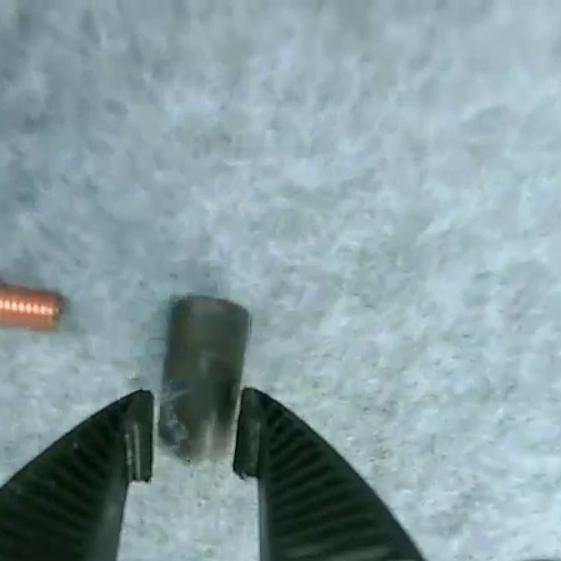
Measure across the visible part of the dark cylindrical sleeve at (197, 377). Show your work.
True size ~ 1.9 cm
Endpoints: (163, 374), (240, 382)
Apparent size = sqrt((240 - 163)**2 + (382 - 374)**2) = 77 px
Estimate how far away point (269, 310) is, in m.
0.13
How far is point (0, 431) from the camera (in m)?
0.15
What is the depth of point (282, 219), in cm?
12.1
